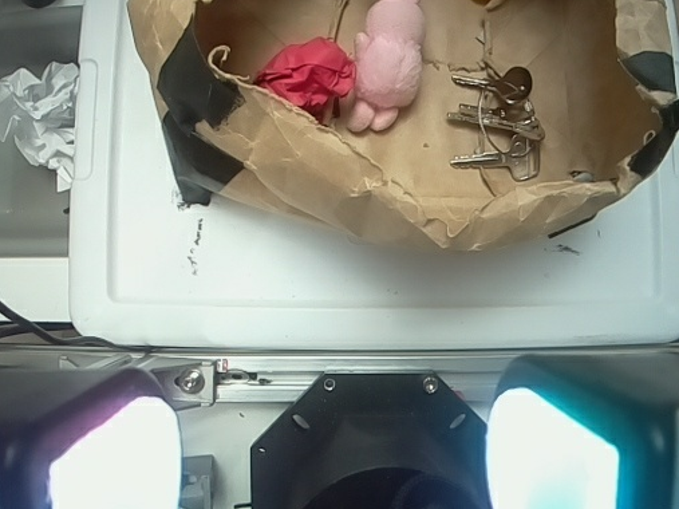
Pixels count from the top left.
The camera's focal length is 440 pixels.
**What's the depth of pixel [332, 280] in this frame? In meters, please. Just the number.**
0.283

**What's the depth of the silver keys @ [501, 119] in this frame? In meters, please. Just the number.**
0.284

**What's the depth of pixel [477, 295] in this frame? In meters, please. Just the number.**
0.286

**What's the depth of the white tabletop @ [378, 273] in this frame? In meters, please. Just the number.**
0.284

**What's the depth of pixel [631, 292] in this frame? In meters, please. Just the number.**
0.288

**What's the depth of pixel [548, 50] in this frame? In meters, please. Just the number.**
0.287

